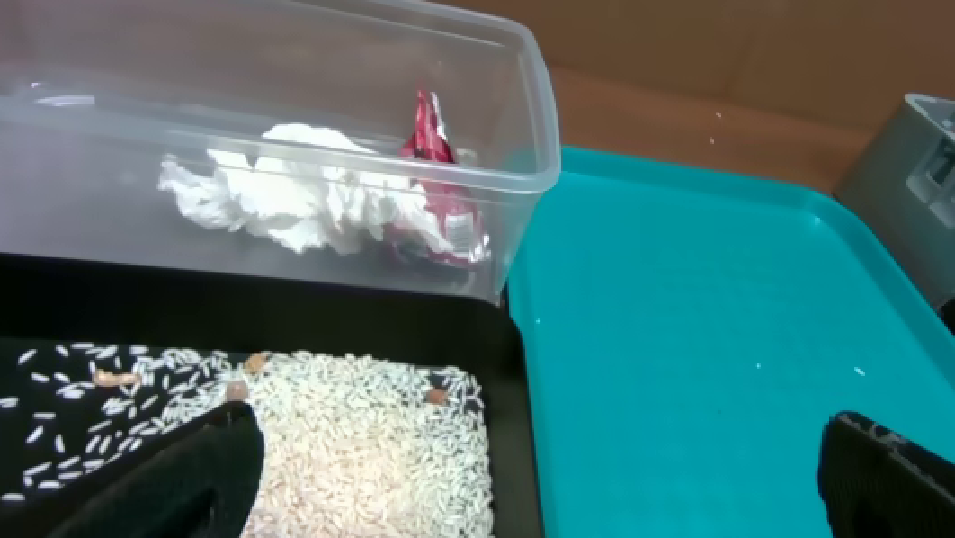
Prompt: The black tray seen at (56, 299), left or right of the fingertips, and how much?
[A] left: 0.197m
[B] right: 0.197m
Response: [A]

Prompt: tcp to the black tray along the approach axis, how far
[A] 0.083m
[B] 0.127m
[C] 0.194m
Response: [B]

